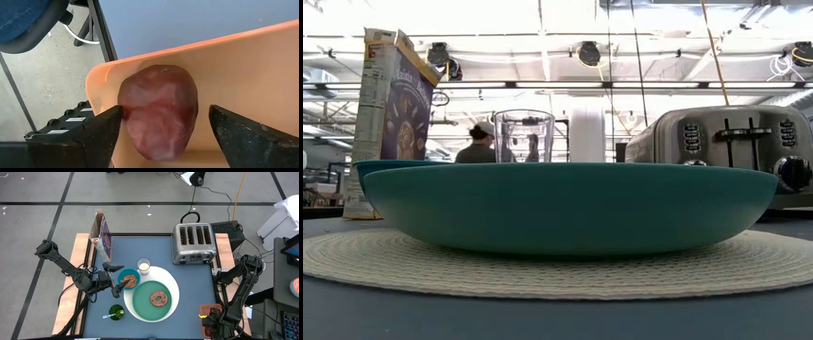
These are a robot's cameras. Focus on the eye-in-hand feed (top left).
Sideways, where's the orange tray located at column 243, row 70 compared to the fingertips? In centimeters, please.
7.3 cm right

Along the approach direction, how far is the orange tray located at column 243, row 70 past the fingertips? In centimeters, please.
3.4 cm

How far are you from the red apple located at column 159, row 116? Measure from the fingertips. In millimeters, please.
19 mm

